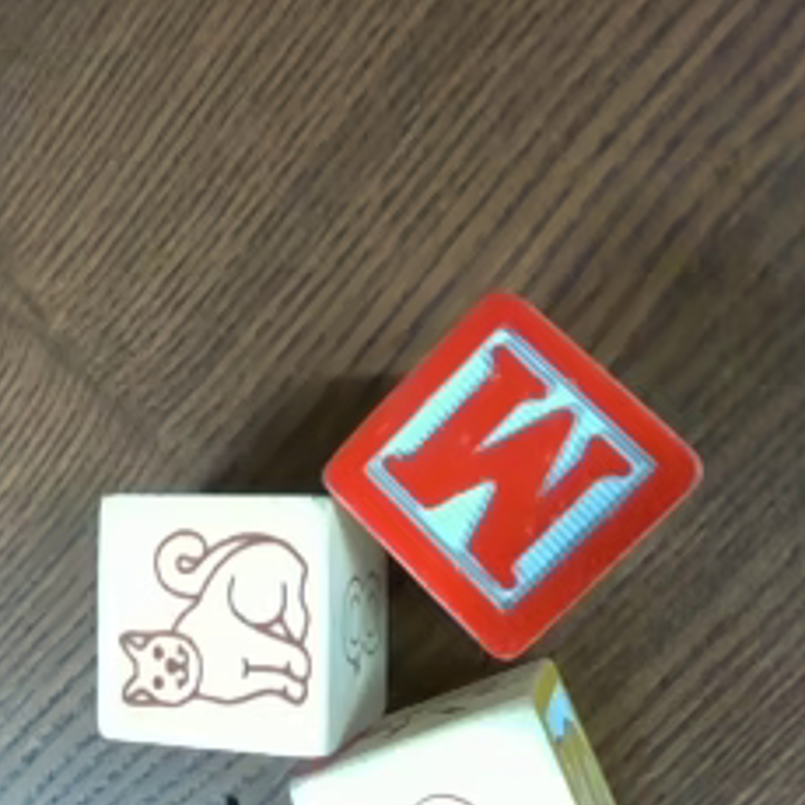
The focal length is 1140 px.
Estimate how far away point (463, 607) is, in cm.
12.5
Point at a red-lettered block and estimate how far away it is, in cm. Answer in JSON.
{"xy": [509, 474], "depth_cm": 12.3}
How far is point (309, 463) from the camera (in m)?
0.163
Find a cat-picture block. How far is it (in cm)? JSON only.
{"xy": [243, 575], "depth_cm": 13.3}
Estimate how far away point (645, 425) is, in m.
0.119
